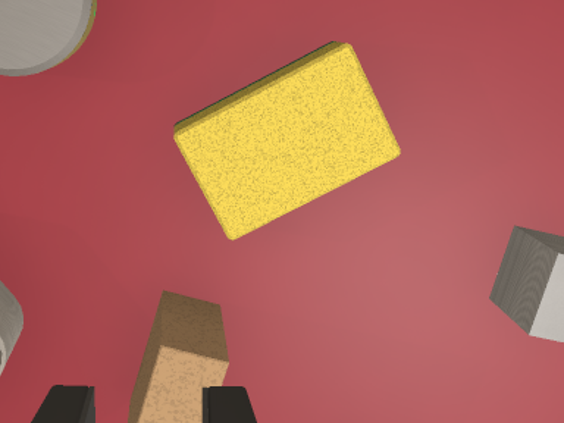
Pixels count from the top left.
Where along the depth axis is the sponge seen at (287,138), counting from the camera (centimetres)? 37.8 cm
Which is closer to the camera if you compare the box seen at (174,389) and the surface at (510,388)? the box seen at (174,389)
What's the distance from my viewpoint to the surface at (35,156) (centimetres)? 39.3 cm
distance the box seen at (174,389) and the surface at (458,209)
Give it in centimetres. 20.8 cm
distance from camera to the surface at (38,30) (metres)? 0.340 m
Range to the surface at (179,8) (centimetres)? 38.1 cm
